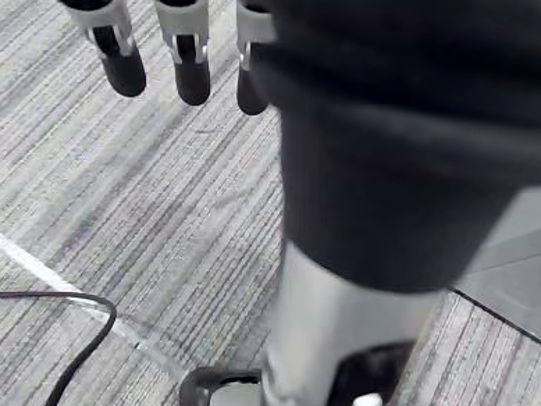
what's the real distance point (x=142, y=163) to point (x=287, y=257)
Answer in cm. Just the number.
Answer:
47.4
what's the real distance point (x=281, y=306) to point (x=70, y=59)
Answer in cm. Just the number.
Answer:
58.8
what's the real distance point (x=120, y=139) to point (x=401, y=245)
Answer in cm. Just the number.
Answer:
52.9
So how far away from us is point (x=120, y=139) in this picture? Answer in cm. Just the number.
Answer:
55.5
